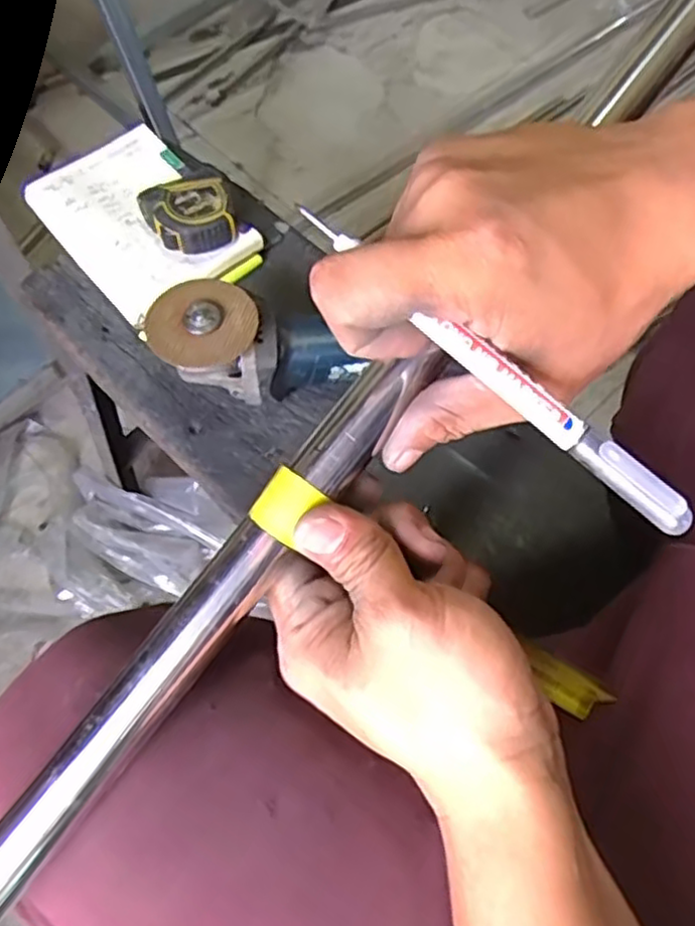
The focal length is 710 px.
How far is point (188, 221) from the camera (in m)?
0.652
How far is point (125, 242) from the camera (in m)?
0.689
